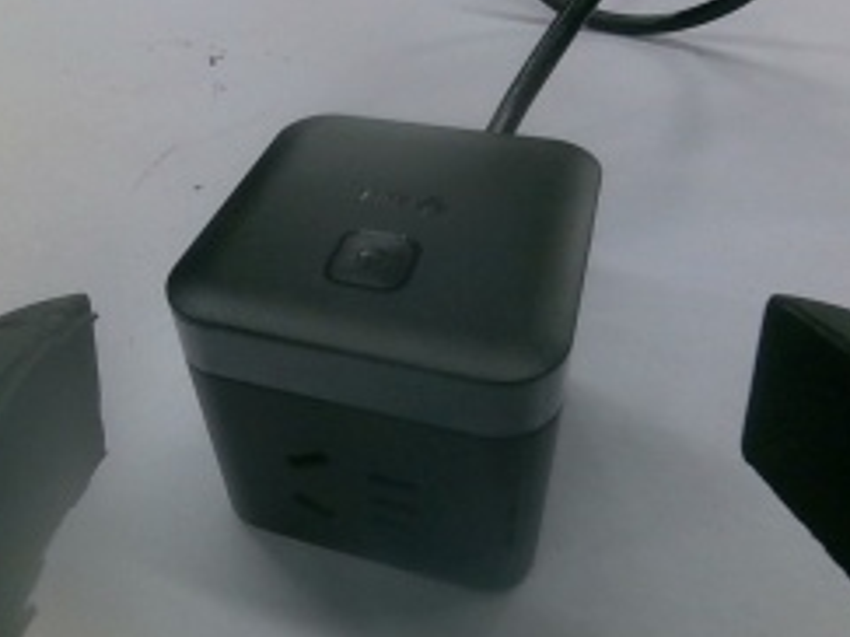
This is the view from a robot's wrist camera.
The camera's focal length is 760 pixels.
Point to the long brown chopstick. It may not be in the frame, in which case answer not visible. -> not visible
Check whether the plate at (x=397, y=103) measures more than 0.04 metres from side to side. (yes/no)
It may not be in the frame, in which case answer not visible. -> not visible
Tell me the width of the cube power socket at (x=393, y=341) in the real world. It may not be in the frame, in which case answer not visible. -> 0.057 metres
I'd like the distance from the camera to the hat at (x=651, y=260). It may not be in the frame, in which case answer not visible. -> not visible
